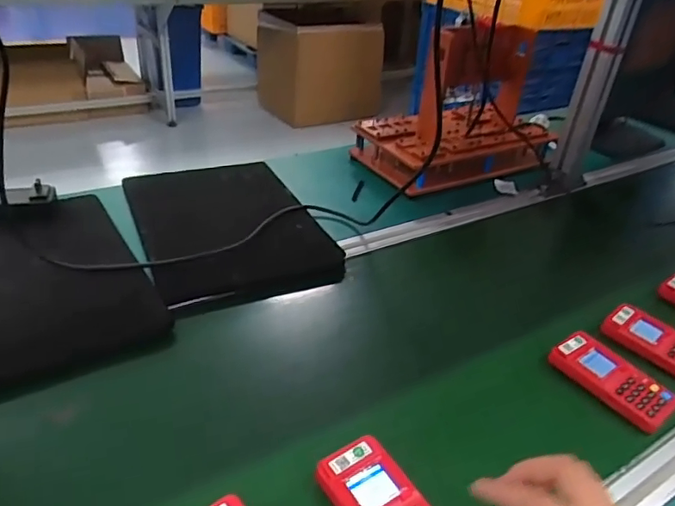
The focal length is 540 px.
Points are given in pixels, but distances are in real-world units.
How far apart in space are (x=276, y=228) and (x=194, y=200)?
17.8cm

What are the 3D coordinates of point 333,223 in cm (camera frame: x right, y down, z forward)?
(-0.6, -4.5, 81.9)

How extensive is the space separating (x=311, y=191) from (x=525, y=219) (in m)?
0.48

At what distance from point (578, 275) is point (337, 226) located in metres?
0.56

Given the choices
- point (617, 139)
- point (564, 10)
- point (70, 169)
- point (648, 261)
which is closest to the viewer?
point (648, 261)

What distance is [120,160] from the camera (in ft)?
8.64

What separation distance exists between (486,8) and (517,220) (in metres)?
1.64

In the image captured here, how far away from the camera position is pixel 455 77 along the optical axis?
39.91 inches

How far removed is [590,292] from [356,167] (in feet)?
1.72

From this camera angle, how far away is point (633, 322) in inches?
26.67

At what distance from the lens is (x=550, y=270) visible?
1.11 m

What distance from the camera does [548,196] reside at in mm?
1017

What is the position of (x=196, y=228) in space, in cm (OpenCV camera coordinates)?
(-21.4, -3.7, 82.6)

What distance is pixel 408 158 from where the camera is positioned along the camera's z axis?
91.9cm

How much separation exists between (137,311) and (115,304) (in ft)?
0.09

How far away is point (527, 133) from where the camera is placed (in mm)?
1065

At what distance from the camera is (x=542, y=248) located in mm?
1105

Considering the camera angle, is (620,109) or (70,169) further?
(70,169)

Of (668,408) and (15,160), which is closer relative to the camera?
(668,408)

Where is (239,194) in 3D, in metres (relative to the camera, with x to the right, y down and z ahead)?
(-0.161, -0.096, 0.892)

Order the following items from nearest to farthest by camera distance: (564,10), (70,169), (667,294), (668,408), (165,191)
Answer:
1. (668,408)
2. (667,294)
3. (165,191)
4. (564,10)
5. (70,169)

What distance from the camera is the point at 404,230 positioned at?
0.85m

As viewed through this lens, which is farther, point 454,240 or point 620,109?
point 620,109
